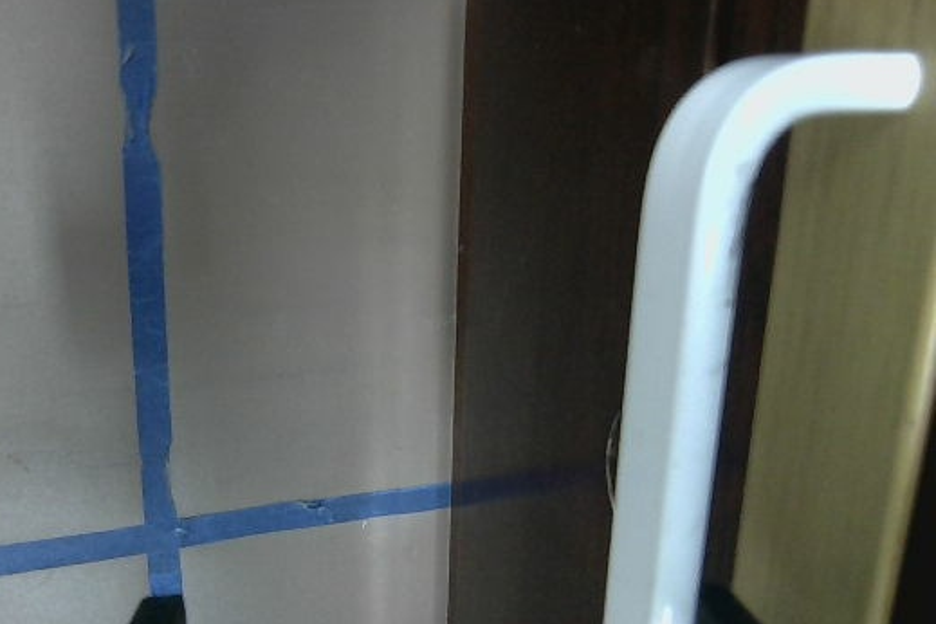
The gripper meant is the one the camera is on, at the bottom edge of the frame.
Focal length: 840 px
the white bent handle at pixel (x=725, y=123) observed depth = 11 cm
shift to point the jaws at the white bent handle at pixel (x=725, y=123) = right: 4 cm; up: 9 cm
